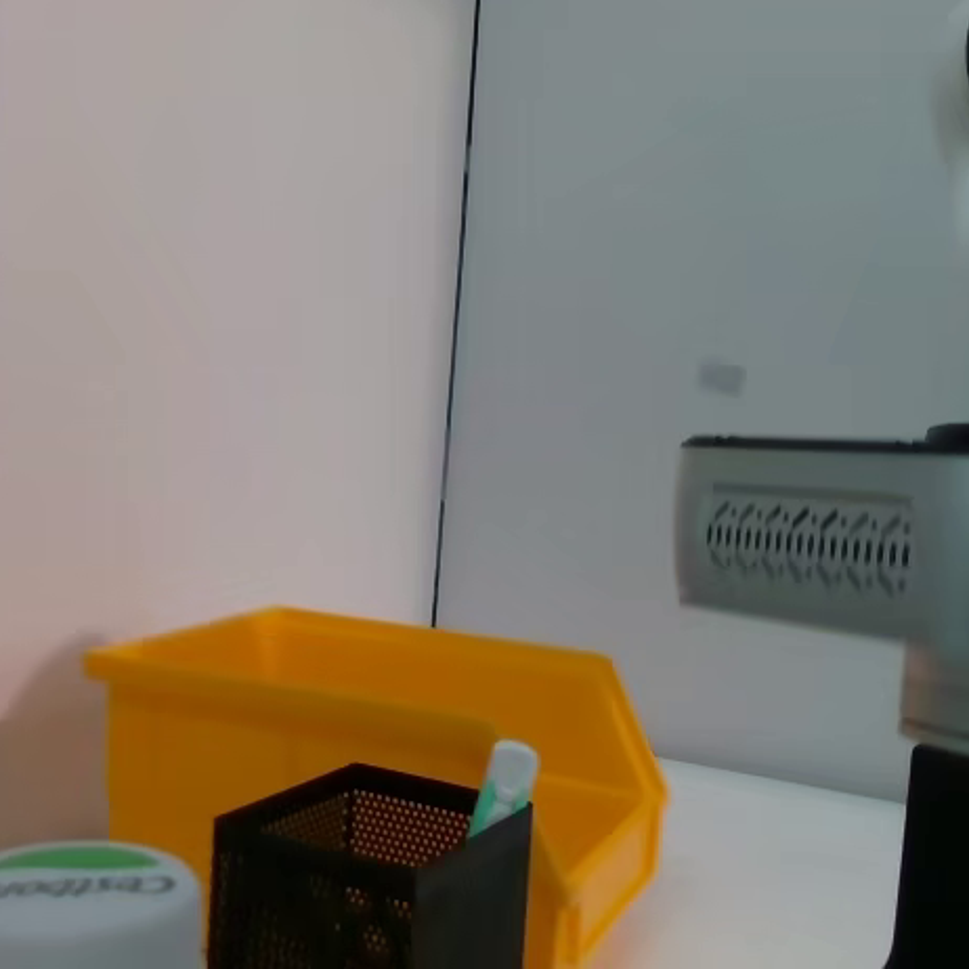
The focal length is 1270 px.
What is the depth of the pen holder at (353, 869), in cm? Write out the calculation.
Actual size ≈ 9.5 cm
Edge pixels: (212, 867), (527, 867)
Apparent size = 527 − 212 = 315 px
Distance = focal length × actual size ÷ apparent size = 1270 × 9.5 ÷ 315 = 38.3 cm
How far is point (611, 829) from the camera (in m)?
0.58
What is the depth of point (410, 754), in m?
0.48
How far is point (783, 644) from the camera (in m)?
0.85
